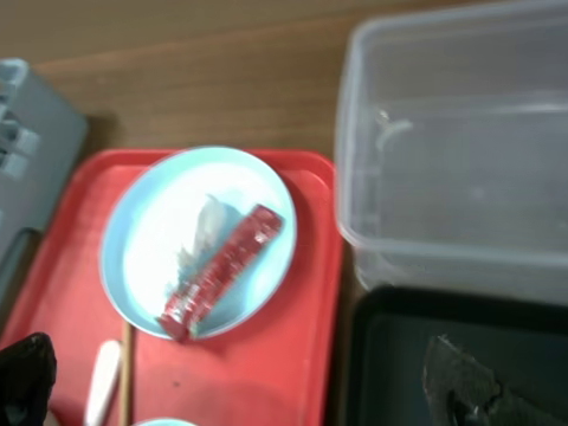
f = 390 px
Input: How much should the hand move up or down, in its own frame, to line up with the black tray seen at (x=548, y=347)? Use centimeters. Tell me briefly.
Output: Move 11.1cm down.
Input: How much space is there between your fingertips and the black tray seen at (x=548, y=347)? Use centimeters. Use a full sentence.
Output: The gap between the jaw tips and the black tray seen at (x=548, y=347) is about 25.8cm.
